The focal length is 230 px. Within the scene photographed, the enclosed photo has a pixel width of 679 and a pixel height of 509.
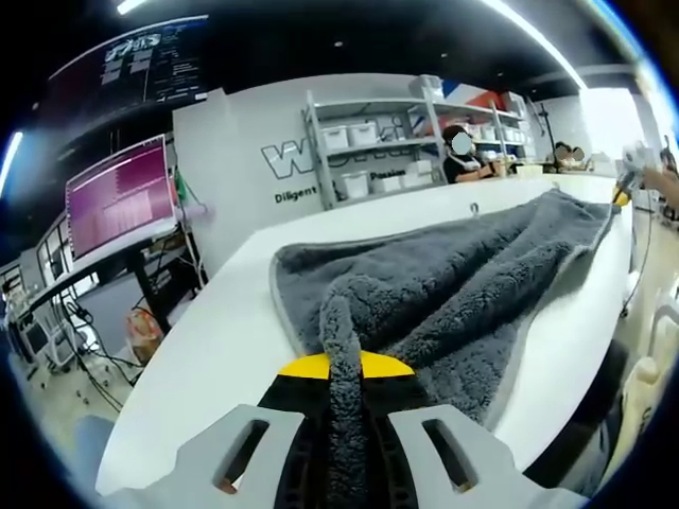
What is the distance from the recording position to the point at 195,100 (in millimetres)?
356

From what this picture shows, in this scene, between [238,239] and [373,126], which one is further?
[238,239]

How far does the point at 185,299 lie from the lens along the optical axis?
1.930 meters

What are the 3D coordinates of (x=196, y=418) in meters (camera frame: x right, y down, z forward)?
(-0.093, 0.105, 0.091)

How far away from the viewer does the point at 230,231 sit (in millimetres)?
2490

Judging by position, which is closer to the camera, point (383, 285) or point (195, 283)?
point (383, 285)

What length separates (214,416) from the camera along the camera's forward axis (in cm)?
9.5

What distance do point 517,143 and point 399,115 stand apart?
2.231m

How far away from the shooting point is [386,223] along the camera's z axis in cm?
51.3

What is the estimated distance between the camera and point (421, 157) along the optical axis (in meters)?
3.036

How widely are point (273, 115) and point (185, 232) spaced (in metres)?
1.792

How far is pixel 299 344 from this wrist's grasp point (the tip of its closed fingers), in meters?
0.037

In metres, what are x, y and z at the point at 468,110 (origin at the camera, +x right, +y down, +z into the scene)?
(1.924, -2.196, 2.539)

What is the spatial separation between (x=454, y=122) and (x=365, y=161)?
1.887 metres

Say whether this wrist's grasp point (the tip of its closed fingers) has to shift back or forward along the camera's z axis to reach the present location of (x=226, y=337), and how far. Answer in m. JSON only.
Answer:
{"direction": "forward", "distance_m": 0.061}

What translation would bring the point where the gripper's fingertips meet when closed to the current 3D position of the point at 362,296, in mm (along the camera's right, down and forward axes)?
(14, -25, 11)

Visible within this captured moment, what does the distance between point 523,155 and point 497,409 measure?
522.1 cm

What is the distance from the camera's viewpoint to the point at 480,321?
0.365 ft

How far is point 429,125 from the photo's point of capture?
113.31 inches

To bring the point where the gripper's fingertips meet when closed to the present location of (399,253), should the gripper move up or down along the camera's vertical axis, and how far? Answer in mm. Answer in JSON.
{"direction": "up", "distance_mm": 50}

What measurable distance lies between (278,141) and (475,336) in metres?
2.939

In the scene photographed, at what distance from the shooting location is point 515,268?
129mm

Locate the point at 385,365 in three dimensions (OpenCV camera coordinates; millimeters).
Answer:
(19, 50, 91)

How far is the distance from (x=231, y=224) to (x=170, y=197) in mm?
2299

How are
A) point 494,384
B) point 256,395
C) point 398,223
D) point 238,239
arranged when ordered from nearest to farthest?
1. point 494,384
2. point 256,395
3. point 398,223
4. point 238,239

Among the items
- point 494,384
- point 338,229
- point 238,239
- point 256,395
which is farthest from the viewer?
point 238,239

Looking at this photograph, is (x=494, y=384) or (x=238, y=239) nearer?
(x=494, y=384)
